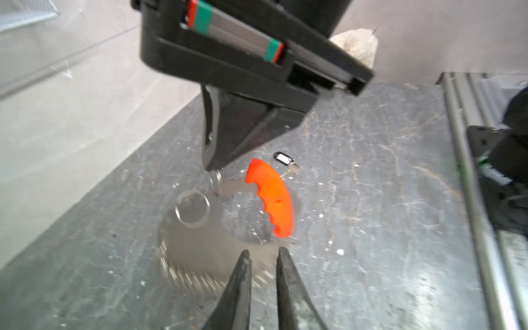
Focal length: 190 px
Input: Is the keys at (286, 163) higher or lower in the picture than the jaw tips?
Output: Higher.
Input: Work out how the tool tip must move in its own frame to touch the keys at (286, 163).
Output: 0.053 m right, 0.097 m down and 0.278 m forward.
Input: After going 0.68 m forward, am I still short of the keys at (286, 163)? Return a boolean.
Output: False
